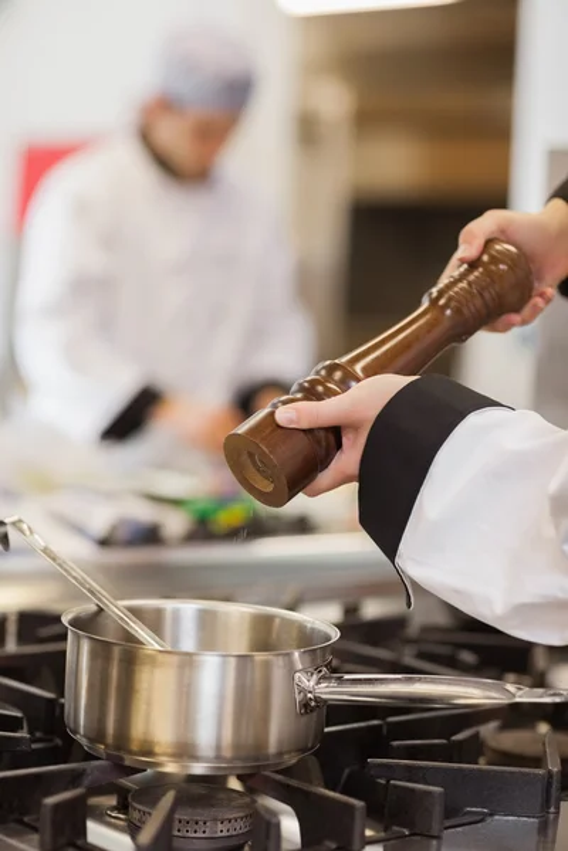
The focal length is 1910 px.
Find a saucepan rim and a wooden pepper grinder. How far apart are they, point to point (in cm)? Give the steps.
Saucepan rim: pixel (212, 606), depth ≈ 134.4 cm
Wooden pepper grinder: pixel (386, 353), depth ≈ 127.8 cm
Gap across the image ≈ 21.2 cm
Depth gap = 134.4 − 127.8 = 6.6 cm
Straight-line distance = √(gap across the image² + depth gap²) = √(21.2² + 6.6²) = 22.2 cm
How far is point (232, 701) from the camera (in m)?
1.186
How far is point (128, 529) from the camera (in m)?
2.006
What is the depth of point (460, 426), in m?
1.226
